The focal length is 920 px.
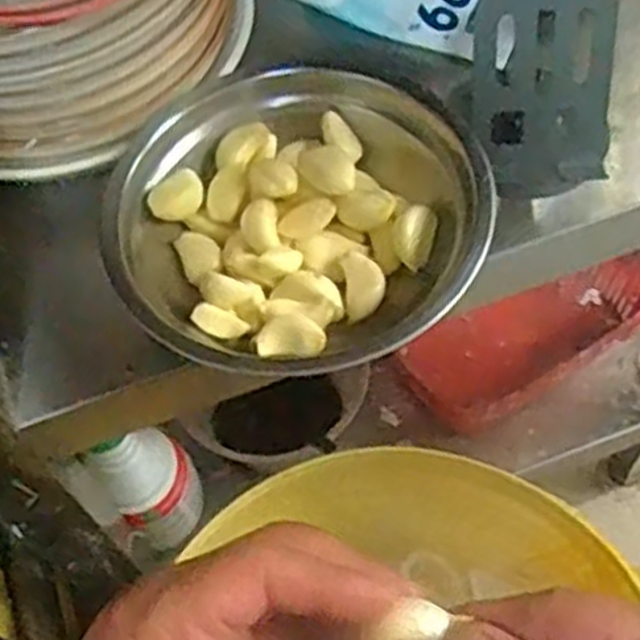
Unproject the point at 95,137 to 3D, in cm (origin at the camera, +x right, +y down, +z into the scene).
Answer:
(-10.5, -8.5, 43.6)

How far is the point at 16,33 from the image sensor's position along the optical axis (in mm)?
389

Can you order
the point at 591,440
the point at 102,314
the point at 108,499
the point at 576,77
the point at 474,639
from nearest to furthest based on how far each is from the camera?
the point at 474,639 < the point at 576,77 < the point at 102,314 < the point at 108,499 < the point at 591,440

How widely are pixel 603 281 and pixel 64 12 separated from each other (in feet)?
1.66

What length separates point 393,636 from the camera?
0.927ft

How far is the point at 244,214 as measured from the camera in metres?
0.42

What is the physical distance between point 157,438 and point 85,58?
0.861ft

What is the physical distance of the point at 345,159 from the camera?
1.371ft

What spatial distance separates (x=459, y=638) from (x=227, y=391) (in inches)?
7.27

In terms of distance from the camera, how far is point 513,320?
0.76m

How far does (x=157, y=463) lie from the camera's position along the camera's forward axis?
1.959 ft

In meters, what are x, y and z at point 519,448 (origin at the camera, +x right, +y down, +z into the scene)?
(0.152, 0.098, 0.700)

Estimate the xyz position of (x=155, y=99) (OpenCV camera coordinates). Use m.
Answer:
(-0.077, -0.103, 0.435)

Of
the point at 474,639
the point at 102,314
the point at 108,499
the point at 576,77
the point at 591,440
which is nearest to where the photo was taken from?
the point at 474,639

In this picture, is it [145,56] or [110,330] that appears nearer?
[145,56]

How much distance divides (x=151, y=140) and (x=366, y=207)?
104 millimetres

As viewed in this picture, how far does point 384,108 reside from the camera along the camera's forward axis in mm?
436

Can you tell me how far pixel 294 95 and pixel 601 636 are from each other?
28.1 centimetres

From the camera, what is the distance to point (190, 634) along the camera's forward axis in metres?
0.26

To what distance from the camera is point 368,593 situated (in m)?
0.28

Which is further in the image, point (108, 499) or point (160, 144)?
point (108, 499)

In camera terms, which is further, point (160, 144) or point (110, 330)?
point (110, 330)

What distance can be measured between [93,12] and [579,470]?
60.5cm
